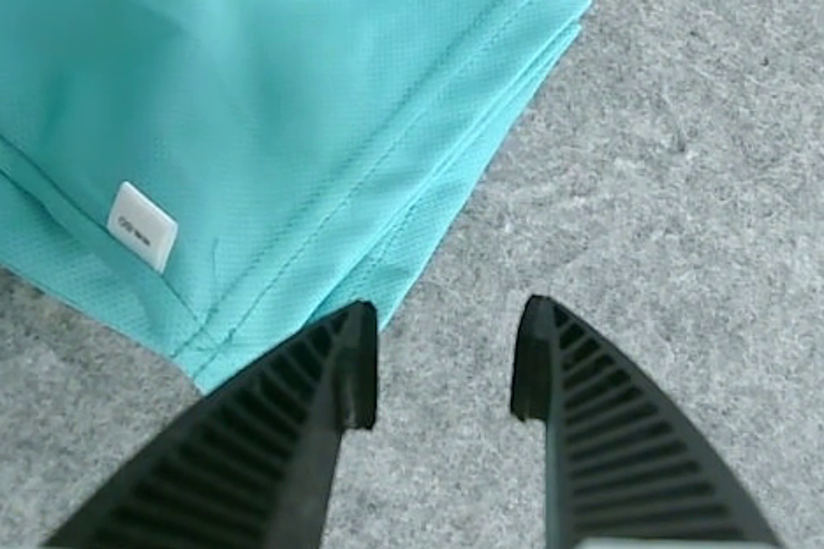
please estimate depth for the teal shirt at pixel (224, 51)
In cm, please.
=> 19.3 cm, roughly.
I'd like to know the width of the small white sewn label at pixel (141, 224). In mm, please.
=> Best guess: 11 mm.
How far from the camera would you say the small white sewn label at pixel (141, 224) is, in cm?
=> About 17.8 cm from the camera.
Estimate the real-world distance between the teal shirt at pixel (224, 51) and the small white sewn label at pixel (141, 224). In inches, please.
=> Best guess: 1.8 in.
